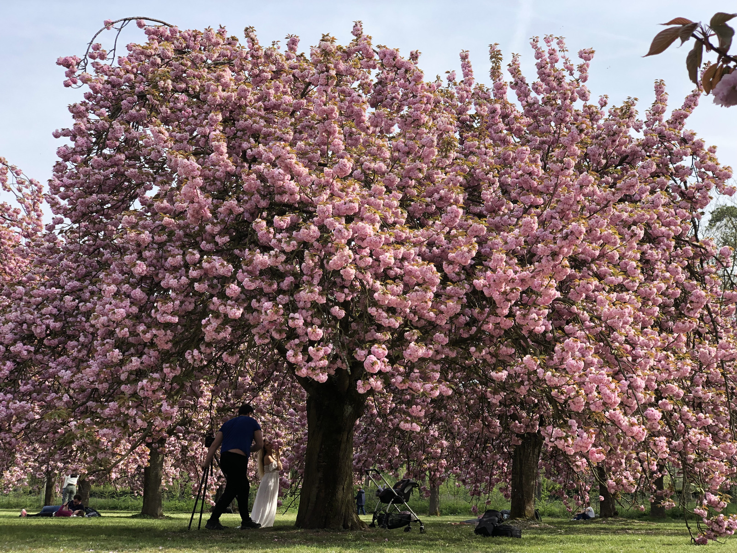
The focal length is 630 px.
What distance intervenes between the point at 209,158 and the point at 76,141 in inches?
102

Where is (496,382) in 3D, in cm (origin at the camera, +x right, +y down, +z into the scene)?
(190, 158, 939)

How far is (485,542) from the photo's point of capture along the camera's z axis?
937 cm

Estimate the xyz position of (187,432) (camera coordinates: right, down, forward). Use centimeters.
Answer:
(-480, 412, 1672)

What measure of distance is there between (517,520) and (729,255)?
7483 millimetres

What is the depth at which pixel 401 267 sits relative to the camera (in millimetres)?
8414

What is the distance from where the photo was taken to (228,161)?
8.62m

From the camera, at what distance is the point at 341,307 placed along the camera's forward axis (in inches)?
349

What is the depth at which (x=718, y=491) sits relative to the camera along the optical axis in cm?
980

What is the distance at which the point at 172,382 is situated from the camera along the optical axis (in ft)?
26.3

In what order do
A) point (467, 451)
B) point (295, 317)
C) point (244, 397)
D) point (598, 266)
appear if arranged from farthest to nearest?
point (467, 451) → point (244, 397) → point (598, 266) → point (295, 317)

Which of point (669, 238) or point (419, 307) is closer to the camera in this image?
point (419, 307)

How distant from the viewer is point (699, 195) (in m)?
10.8

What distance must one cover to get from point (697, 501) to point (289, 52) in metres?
10.1

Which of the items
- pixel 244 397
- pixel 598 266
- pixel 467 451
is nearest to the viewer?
pixel 598 266

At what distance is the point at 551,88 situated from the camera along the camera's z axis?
11555 mm

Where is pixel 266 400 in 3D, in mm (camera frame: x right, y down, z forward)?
(-2517, 3037, 15492)

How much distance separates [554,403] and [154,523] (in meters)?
9.03

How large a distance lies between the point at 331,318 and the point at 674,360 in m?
4.93

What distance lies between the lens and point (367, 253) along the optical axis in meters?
7.79

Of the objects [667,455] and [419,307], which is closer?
[419,307]

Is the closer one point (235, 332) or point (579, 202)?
point (579, 202)

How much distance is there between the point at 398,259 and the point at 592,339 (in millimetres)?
2850
